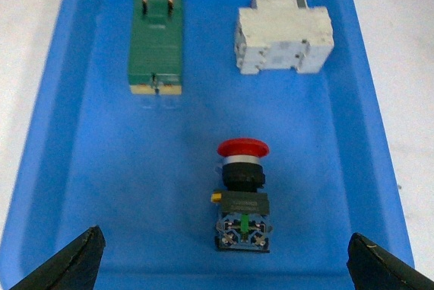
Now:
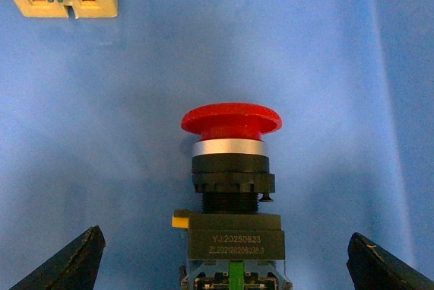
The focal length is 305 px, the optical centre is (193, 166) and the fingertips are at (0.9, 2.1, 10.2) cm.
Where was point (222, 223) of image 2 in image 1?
[237, 195]
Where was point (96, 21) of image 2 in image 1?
[170, 96]
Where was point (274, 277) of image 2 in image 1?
[264, 223]
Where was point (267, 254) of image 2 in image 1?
[260, 211]
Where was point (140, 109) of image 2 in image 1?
[191, 141]
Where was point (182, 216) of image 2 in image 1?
[217, 192]
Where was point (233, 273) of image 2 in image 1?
[243, 220]
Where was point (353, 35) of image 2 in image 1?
[315, 103]
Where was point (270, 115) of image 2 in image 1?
[264, 145]
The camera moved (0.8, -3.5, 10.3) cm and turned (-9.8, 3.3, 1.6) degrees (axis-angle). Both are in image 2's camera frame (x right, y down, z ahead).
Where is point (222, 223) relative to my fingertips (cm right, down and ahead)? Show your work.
Match in image 1: (237, 195)
Lens distortion: small
With the camera's turn undone = (237, 195) rotated by (9.8, -3.3, -1.6) degrees = (219, 142)
Shift in y = 142 - 223 = -81 px
Pixels from centre = 142 - 166 = -24 px
Depth = (focal length * move down - pixels from centre * move ahead) / shift = (305 * (-3.5) - (-24) * 10.3) / (-81) = (-1067.5 - (-247.2)) / (-81) = -820.3 / (-81) = 10.1 cm
Right of the camera = (x - centre x) * depth / focal length = (222 - 193) * 10.1 / 305 = 1.0 cm
Down from the camera = (y - centre y) * depth / focal length = (223 - 166) * 10.1 / 305 = 1.9 cm
Offset = (right, down, depth) - fingertips = (1.0, 1.9, 10.1) - (0.9, 2.1, 10.2) = (0.1, -0.2, -0.1) cm
If I closed now, would that point be between the fingertips? yes
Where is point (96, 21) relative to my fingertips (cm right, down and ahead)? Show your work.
Match in image 1: (170, 96)
Lens distortion: small
With the camera's turn undone = (170, 96) rotated by (9.8, -3.3, -1.6) degrees = (148, 39)
Shift in x = 148 - 96 = 52 px
Pixels from centre = 148 - 193 = -45 px
Depth = (focal length * move right - pixels from centre * move ahead) / shift = (305 * 0.8 - (-45) * 10.3) / 52 = (244 - (-463.5)) / 52 = 707.5 / 52 = 13.6 cm
Right of the camera = (x - centre x) * depth / focal length = (96 - 193) * 13.6 / 305 = -4.3 cm
Down from the camera = (y - centre y) * depth / focal length = (21 - 166) * 13.6 / 305 = -6.5 cm
Offset = (right, down, depth) - fingertips = (-4.3, -6.5, 13.6) - (0.9, 2.1, 10.2) = (-5.2, -8.6, 3.4) cm
If I closed now, would that point be between the fingertips? no
